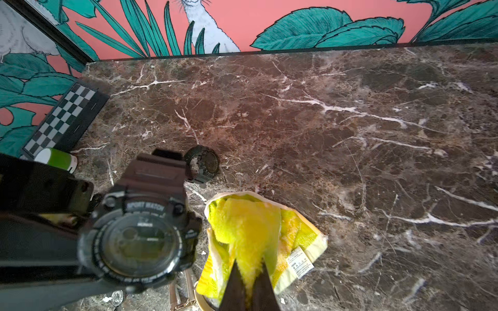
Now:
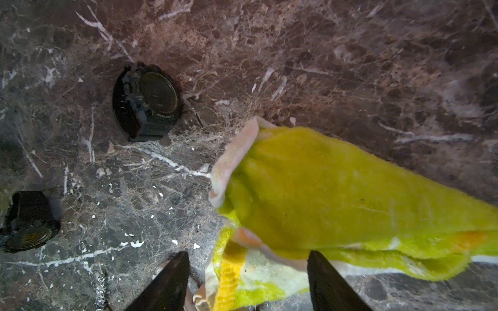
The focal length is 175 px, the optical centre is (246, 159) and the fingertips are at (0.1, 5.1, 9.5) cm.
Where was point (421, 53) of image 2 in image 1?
[331, 176]
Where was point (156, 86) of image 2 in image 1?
[210, 158]
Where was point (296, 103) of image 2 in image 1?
[276, 183]
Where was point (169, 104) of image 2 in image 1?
[213, 168]
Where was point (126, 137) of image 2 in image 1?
[186, 178]
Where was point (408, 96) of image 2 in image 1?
[325, 193]
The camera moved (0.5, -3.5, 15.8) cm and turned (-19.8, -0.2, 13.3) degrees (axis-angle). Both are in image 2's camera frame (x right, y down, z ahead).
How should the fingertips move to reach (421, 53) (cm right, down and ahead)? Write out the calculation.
In image 1: (331, 176)
Lens distortion: small
Corrected for the turn = (331, 176) rotated by (19.8, 0.2, -13.3) degrees = (330, 94)
Parallax in x = 330 - 421 = -91 px
Pixels from centre = 330 - 246 = 84 px
Depth = (focal length * move right - pixels from centre * move ahead) / parallax = (175 * 0.5 - 84 * 15.8) / (-91) = (87.5 - 1327.2) / (-91) = -1239.7 / (-91) = 13.6 cm
Right of the camera: about 13.7 cm
Down from the camera: about -7.8 cm
From the fingertips = (right, down, depth) - fingertips = (13.7, -7.8, 13.6) - (0.1, 5.1, 9.5) = (13.6, -12.9, 4.1) cm
Between the fingers? no
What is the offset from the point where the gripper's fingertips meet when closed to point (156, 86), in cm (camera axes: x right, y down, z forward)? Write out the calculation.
In image 1: (210, 158)
Lens distortion: small
Corrected for the turn = (210, 158) rotated by (19.8, 0.2, -13.3) degrees = (202, 105)
Parallax in x = 202 - 156 = 46 px
Pixels from centre = 202 - 246 = -44 px
Depth = (focal length * move right - pixels from centre * move ahead) / parallax = (175 * 0.5 - (-44) * 15.8) / 46 = (87.5 - (-695.2)) / 46 = 782.7 / 46 = 17.0 cm
Right of the camera: about -8.8 cm
Down from the camera: about -6.7 cm
From the fingertips = (right, down, depth) - fingertips = (-8.8, -6.7, 17.0) - (0.1, 5.1, 9.5) = (-8.9, -11.8, 7.5) cm
Between the fingers? no
